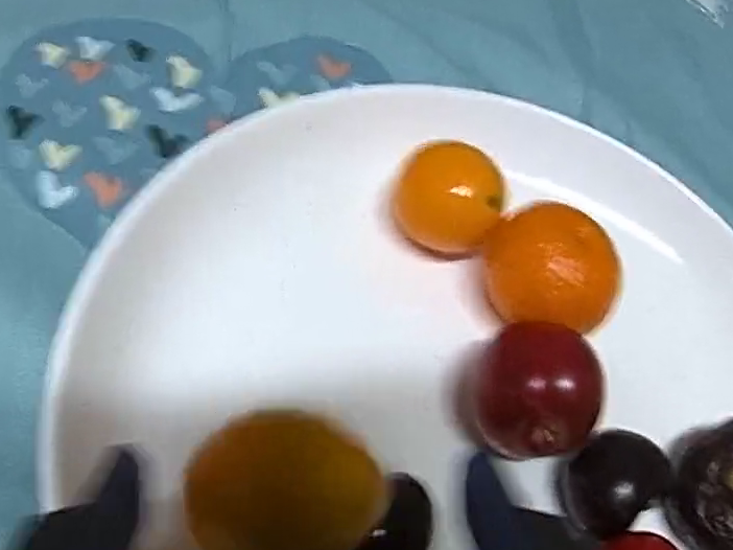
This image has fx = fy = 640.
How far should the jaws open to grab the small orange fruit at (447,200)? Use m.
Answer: 0.036 m
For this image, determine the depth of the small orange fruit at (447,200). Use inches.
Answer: 7.9 in
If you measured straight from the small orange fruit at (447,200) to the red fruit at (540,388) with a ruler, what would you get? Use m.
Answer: 0.070 m
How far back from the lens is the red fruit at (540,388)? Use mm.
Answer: 159 mm
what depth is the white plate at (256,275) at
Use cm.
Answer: 20.1 cm
